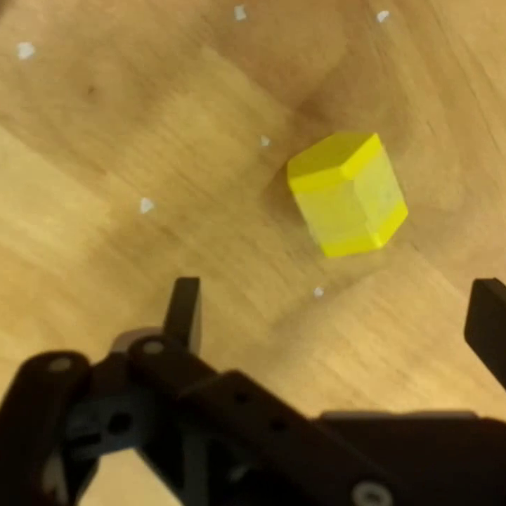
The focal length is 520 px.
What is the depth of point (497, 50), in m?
0.225
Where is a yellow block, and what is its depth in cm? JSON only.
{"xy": [347, 201], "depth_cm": 19.8}
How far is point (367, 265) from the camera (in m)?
0.256
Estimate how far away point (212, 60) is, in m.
0.203
